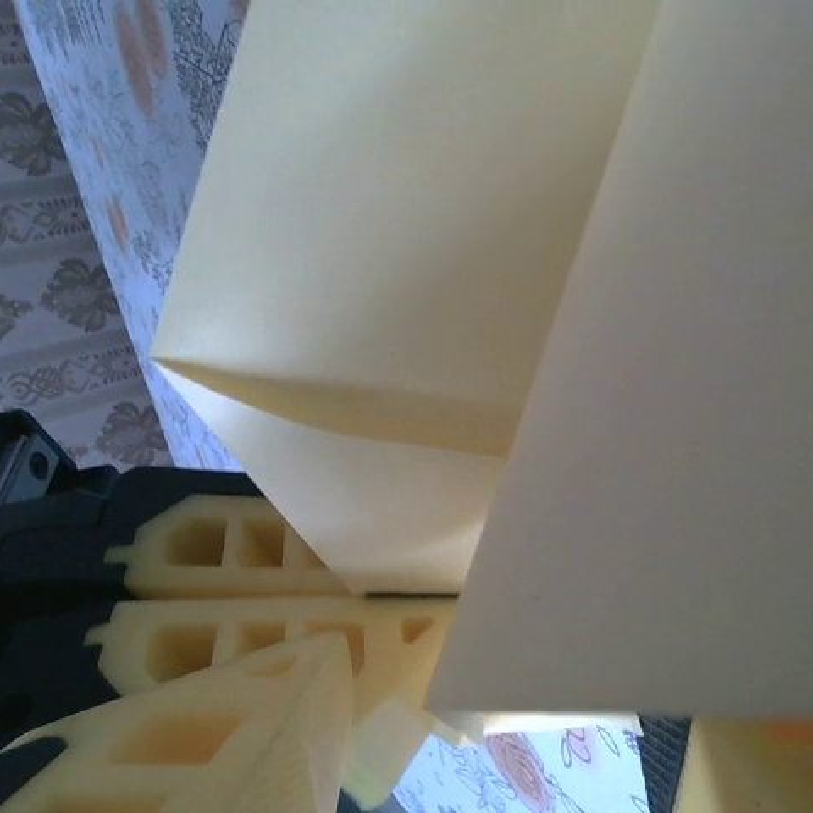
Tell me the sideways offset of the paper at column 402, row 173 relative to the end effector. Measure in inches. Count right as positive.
-0.4
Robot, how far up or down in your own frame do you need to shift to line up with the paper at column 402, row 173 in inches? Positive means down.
-2.5
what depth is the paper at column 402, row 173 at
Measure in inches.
2.7
